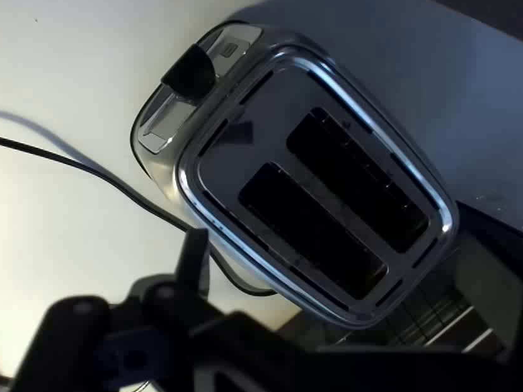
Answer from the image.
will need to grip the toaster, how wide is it roughly 5.8 inches
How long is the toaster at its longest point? It's 10.0 inches long.
